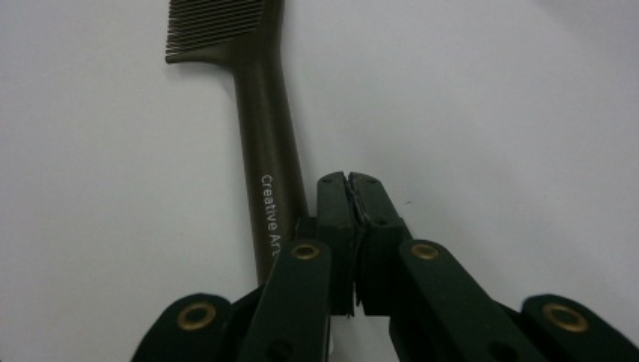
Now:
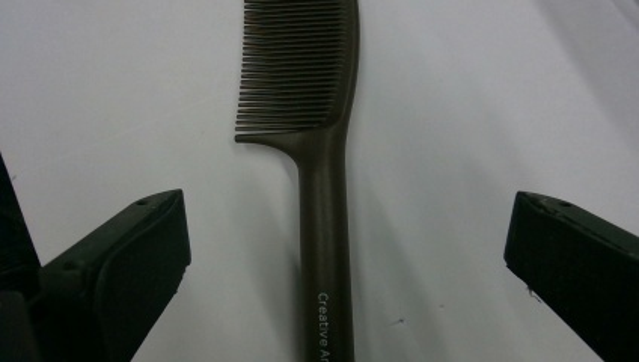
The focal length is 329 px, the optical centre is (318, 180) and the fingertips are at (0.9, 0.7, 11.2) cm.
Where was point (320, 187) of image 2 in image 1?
[254, 77]
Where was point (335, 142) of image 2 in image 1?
[268, 43]
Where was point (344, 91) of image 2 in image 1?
[272, 0]
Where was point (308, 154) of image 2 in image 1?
[240, 57]
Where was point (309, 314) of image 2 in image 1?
[255, 199]
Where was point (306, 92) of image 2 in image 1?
[233, 6]
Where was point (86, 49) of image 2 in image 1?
out of view
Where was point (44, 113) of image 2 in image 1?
out of view
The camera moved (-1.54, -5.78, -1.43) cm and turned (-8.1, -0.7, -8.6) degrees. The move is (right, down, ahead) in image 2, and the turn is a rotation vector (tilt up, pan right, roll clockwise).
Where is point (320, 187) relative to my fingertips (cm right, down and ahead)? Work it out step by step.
Same point in image 1: (254, 77)
Lens distortion: small
Without the rotation = (254, 77) rotated by (8.1, 0.7, 8.6) degrees = (275, 15)
Parallax in y = 15 - 187 = -172 px
Pixels from centre = 15 - 180 = -165 px
Depth = (focal length * move down - pixels from centre * move ahead) / parallax = (329 * (-5.78) - (-165) * (-1.43)) / (-172) = (-1901.62 - 235.95) / (-172) = -2137.57 / (-172) = 12.4 cm
Right of the camera = (x - centre x) * depth / focal length = (320 - 318) * 12.4 / 329 = 0.1 cm
Down from the camera = (y - centre y) * depth / focal length = (187 - 180) * 12.4 / 329 = 0.3 cm
Offset = (right, down, depth) - fingertips = (0.1, 0.3, 12.4) - (0.9, 0.7, 11.2) = (-0.8, -0.4, 1.2) cm
Between the fingers? maybe
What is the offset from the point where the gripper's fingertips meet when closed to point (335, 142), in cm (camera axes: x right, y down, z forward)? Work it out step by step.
Same point in image 1: (268, 43)
Lens distortion: small
Without the rotation = (268, 43) rotated by (8.1, 0.7, 8.6) degrees = (295, -21)
Parallax in y = -21 - 142 = -163 px
Pixels from centre = -21 - 180 = -201 px
Depth = (focal length * move down - pixels from centre * move ahead) / parallax = (329 * (-5.78) - (-201) * (-1.43)) / (-163) = (-1901.62 - 287.43) / (-163) = -2189.05 / (-163) = 13.4 cm
Right of the camera = (x - centre x) * depth / focal length = (335 - 318) * 13.4 / 329 = 0.7 cm
Down from the camera = (y - centre y) * depth / focal length = (142 - 180) * 13.4 / 329 = -1.5 cm
Offset = (right, down, depth) - fingertips = (0.7, -1.5, 13.4) - (0.9, 0.7, 11.2) = (-0.2, -2.2, 2.2) cm
Between the fingers? no
